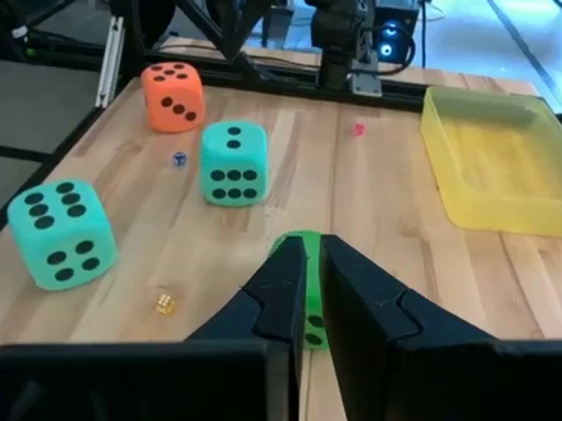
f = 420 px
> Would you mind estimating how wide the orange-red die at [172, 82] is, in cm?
8.1 centimetres
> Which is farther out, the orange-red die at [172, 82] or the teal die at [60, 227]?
the orange-red die
